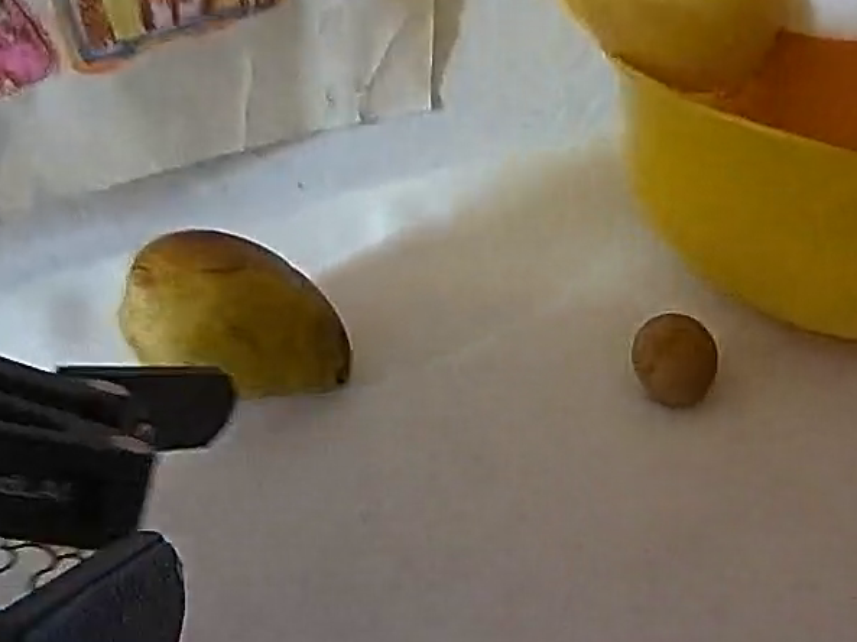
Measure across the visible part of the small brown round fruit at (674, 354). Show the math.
Real span ≈ 3.0 cm
Edge pixels: (674, 313), (674, 408)
Span in the image = 408 - 313 = 95 px
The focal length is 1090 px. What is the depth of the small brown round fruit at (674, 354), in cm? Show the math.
Depth = focal length × real span / span in the image = 1090 × 3.0 / 95 = 34.4 cm
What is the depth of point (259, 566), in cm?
29.0
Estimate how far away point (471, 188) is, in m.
0.431
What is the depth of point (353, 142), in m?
0.425
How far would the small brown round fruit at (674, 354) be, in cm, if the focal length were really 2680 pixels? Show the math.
Depth = focal length × real span / span in the image = 2680 × 3.0 / 95 = 84.6 cm
